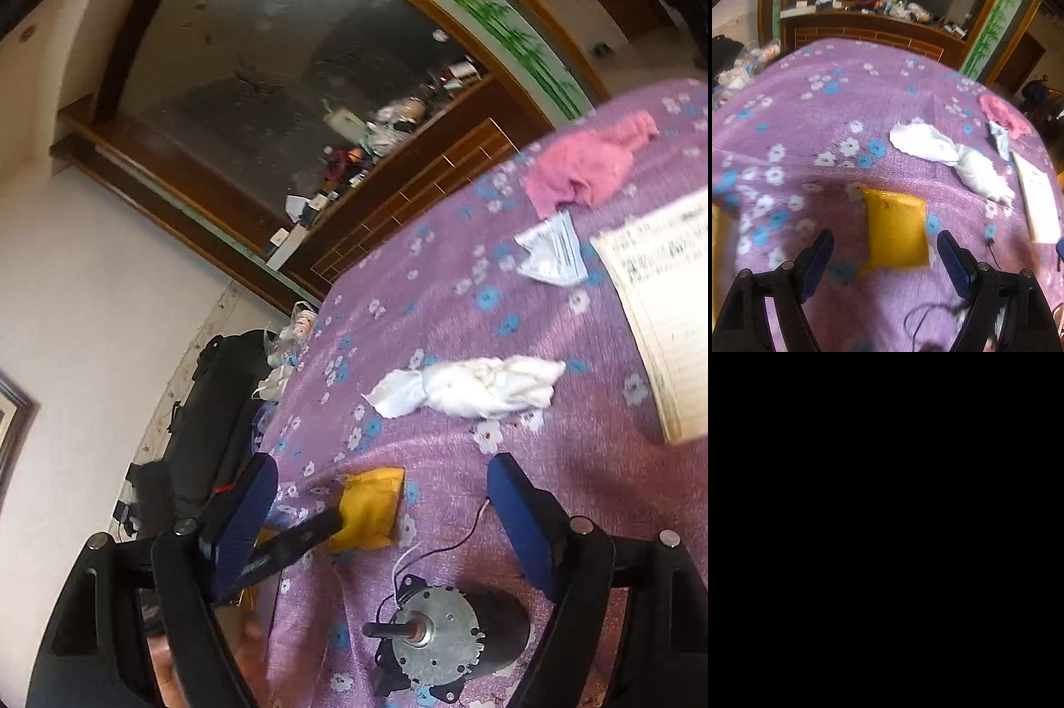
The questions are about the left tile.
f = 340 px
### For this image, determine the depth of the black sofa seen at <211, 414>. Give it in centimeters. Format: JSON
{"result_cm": 128.7}

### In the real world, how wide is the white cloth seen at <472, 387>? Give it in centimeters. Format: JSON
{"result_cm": 4.3}

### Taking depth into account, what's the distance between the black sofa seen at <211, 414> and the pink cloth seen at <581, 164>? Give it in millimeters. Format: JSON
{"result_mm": 1456}

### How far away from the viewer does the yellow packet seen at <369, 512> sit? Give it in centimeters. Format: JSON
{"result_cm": 26.7}

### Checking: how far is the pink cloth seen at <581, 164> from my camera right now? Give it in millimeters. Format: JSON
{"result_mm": 268}

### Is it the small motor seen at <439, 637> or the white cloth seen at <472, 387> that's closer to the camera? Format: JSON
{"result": "small motor"}

